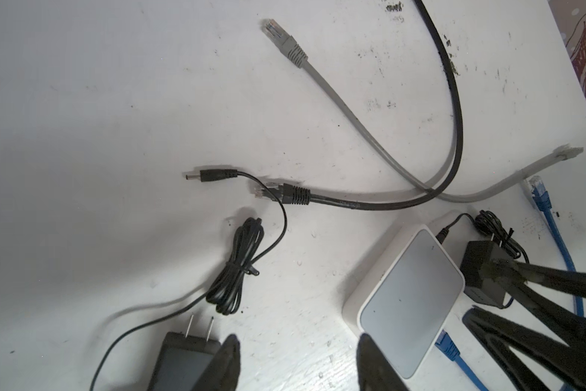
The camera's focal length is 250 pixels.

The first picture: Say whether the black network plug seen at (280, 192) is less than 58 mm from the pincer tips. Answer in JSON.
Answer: {"estimate": false}
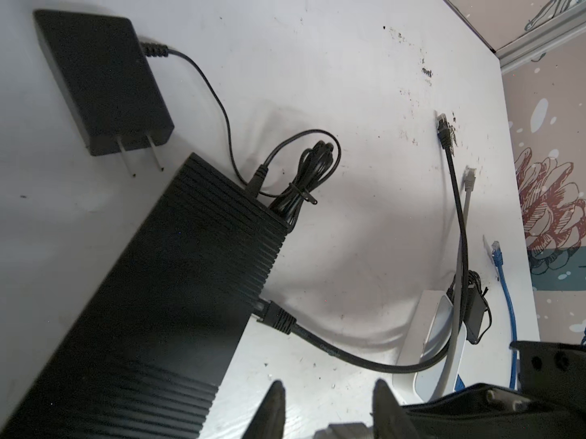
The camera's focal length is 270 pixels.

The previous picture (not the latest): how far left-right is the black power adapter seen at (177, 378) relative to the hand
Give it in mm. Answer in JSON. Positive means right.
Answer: {"right_mm": -66}
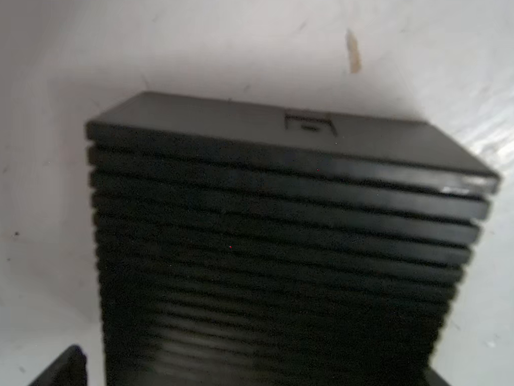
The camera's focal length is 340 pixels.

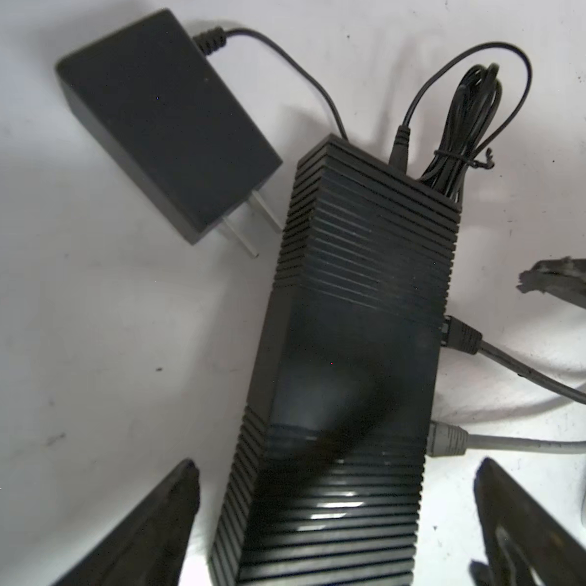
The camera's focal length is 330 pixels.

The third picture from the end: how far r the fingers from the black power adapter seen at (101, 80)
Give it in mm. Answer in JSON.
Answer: {"estimate_mm": 152}
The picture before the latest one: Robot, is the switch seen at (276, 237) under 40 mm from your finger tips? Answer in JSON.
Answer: {"estimate": false}
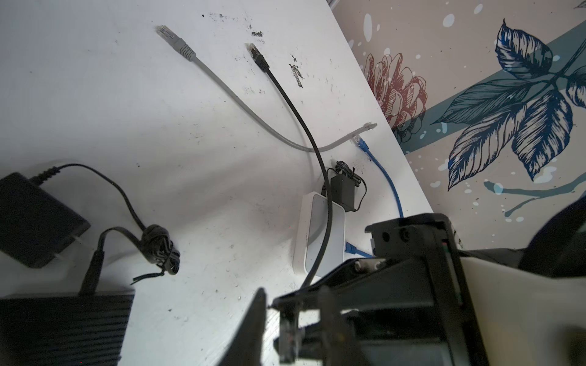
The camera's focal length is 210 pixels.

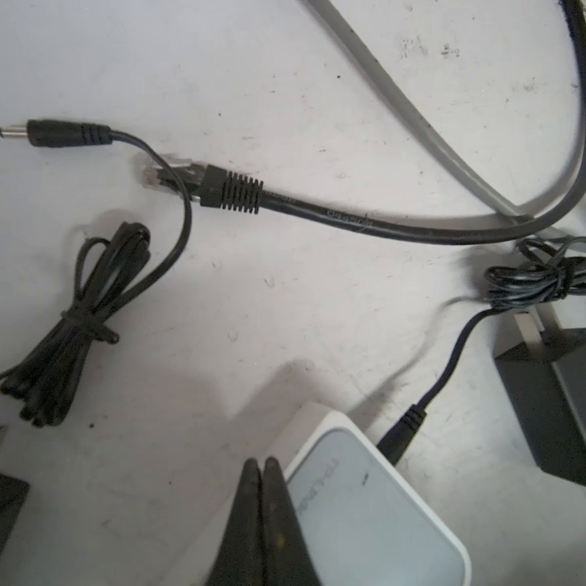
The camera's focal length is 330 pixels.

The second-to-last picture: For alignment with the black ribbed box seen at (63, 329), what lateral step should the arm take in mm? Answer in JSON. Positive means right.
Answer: {"right_mm": -136}
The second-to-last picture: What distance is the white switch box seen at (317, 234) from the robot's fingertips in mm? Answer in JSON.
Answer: {"estimate_mm": 179}
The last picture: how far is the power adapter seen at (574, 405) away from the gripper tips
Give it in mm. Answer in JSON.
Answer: {"estimate_mm": 122}
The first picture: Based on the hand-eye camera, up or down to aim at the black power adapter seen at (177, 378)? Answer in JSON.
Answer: {"estimate": "down"}
